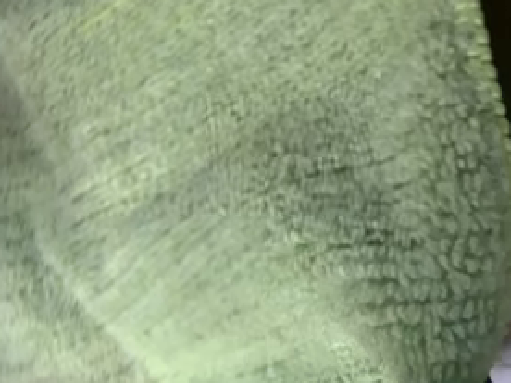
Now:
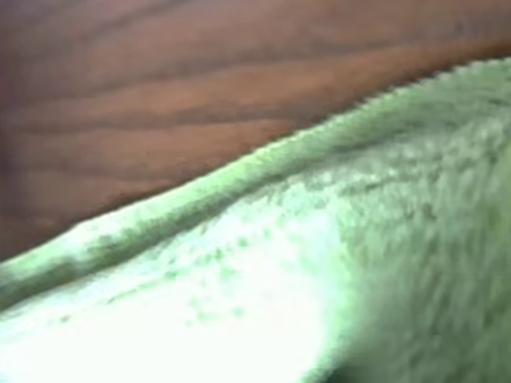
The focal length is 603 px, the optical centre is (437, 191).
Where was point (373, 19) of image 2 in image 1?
out of view
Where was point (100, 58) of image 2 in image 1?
out of view
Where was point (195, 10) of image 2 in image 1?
out of view
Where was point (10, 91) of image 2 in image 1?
out of view
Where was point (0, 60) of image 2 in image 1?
out of view
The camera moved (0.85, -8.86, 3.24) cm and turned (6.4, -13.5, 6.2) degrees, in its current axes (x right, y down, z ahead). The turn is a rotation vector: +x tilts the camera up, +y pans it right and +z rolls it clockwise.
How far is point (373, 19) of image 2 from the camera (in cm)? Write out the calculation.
Same point in image 1: out of view, so can't triangulate
Depth ~ 10.9 cm
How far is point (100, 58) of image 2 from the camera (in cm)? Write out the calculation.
Same point in image 1: out of view, so can't triangulate
Depth ~ 16.2 cm
